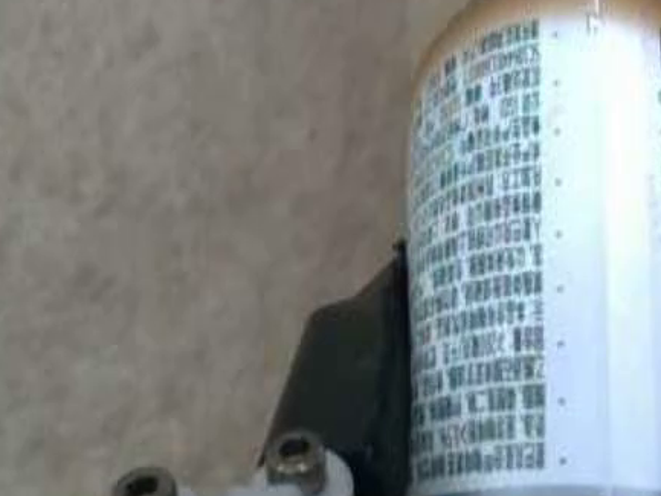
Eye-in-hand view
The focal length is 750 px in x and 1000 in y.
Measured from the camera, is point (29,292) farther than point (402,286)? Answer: Yes.
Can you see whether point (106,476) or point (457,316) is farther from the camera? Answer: Point (106,476).
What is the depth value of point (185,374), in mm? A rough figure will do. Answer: ~168 mm.
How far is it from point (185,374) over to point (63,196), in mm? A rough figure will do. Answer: ~53 mm.
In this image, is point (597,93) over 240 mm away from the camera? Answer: No.
